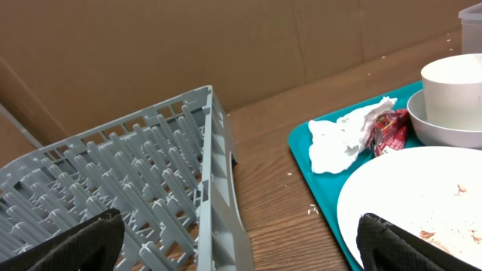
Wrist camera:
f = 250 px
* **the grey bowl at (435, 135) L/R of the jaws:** right
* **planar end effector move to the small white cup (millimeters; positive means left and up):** (-237, 15)
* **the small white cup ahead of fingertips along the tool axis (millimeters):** 204
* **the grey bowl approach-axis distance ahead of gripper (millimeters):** 179
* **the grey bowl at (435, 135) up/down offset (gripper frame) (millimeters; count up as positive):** -49
